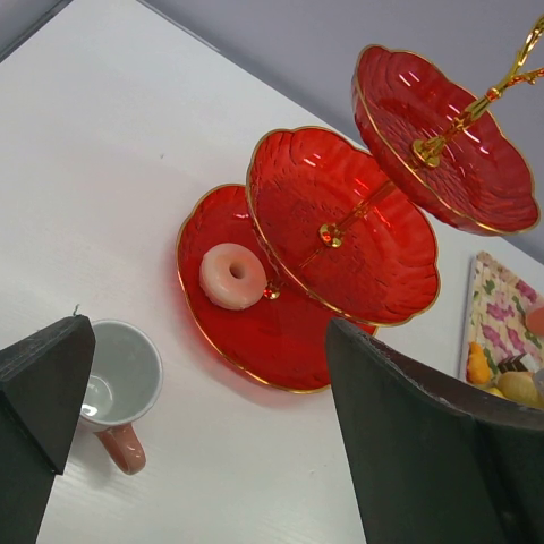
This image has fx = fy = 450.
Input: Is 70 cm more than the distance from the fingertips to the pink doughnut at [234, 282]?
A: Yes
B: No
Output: A
